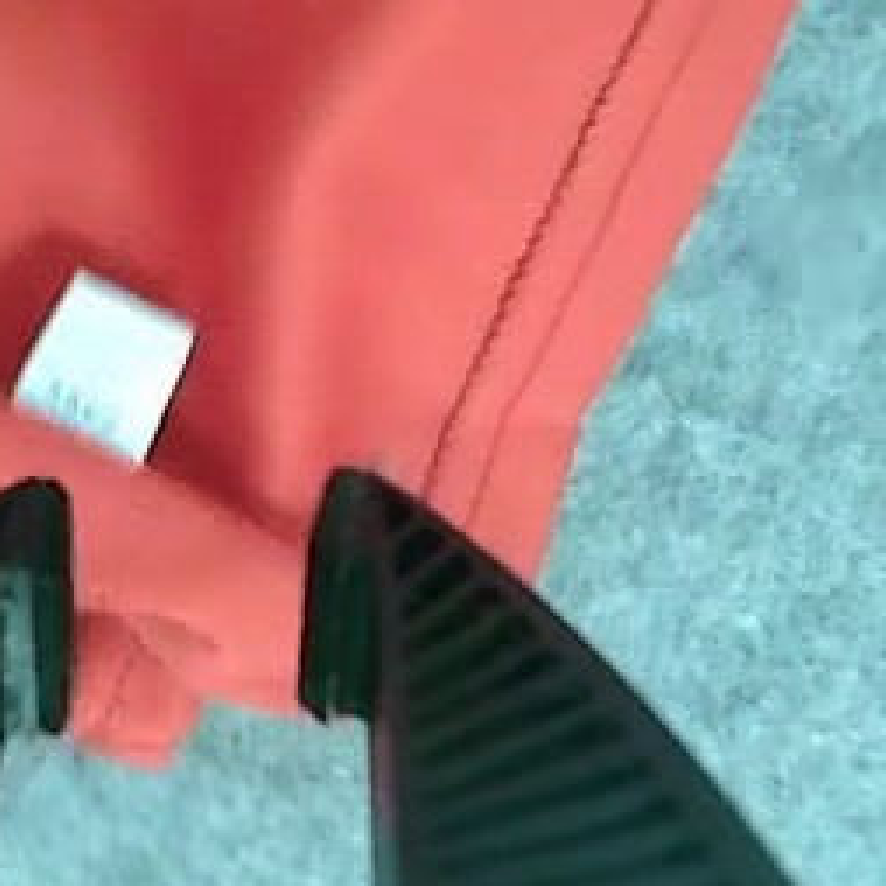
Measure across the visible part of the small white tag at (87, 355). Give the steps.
True size ≈ 1.6 cm
Opposite edges: (40, 333), (169, 395)
Apparent size = √((169 − 40)² + (395 − 333)²) = 143 px
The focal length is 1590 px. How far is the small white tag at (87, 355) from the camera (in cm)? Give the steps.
Depth = focal length × true size / apparent size = 1590 × 1.6 / 143 = 17.8 cm
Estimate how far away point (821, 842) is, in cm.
21.2
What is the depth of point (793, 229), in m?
0.19
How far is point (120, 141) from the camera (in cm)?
17.7
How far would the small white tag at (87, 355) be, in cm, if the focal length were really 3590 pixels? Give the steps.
Depth = focal length × true size / apparent size = 3590 × 1.6 / 143 = 40.2 cm
